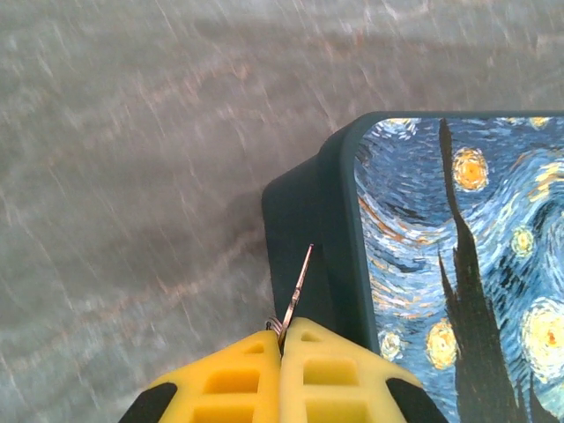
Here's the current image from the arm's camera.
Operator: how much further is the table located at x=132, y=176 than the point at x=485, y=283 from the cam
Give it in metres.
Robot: 0.043 m.
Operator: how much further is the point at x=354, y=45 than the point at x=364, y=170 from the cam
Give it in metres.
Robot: 0.094 m.
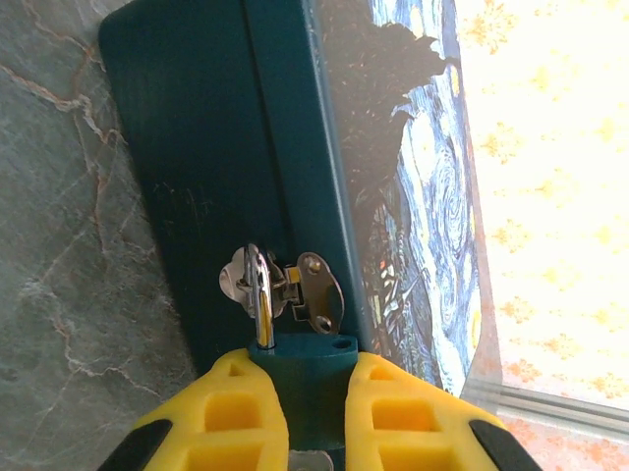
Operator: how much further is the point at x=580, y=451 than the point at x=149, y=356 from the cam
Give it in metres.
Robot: 0.491 m.
